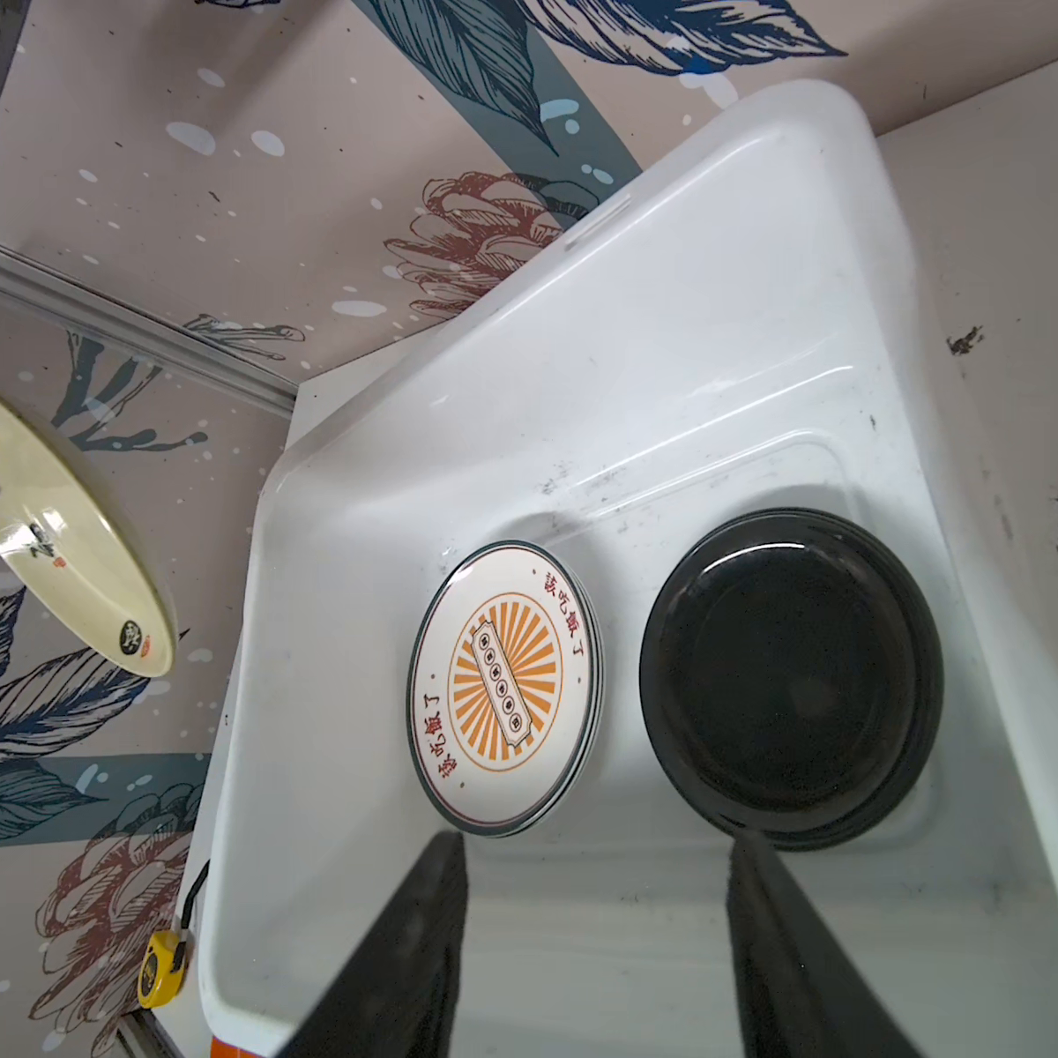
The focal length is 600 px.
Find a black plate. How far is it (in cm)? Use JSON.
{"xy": [789, 651], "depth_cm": 30.0}
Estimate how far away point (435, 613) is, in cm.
46.0
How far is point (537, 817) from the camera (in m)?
0.353
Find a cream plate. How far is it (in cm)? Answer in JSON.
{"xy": [55, 526], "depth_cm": 29.1}
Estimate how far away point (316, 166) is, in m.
0.470
